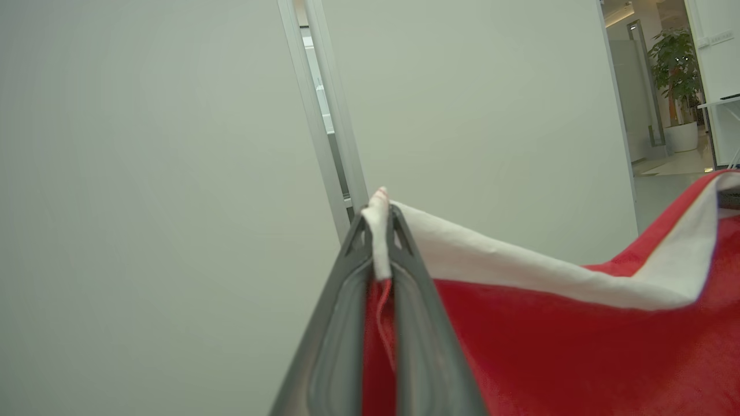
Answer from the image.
Q1. depth of the point at (388, 167)
Give it in centimetres. Format: JSON
A1. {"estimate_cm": 62.2}

Q2. How far away from the viewer does the point at (258, 72) sit (centimetres)? Format: JSON
A2. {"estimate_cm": 52.7}

Q3. please estimate depth for the point at (150, 375)
Give it in centimetres. Format: JSON
A3. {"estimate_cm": 45.8}

Q4. How far into the scene is the point at (241, 206), counting from the camera (centimetres)? Format: JSON
A4. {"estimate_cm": 51.6}

Q5. What is the depth value of the point at (233, 172) (centimetres)? Format: JSON
A5. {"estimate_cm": 51.2}

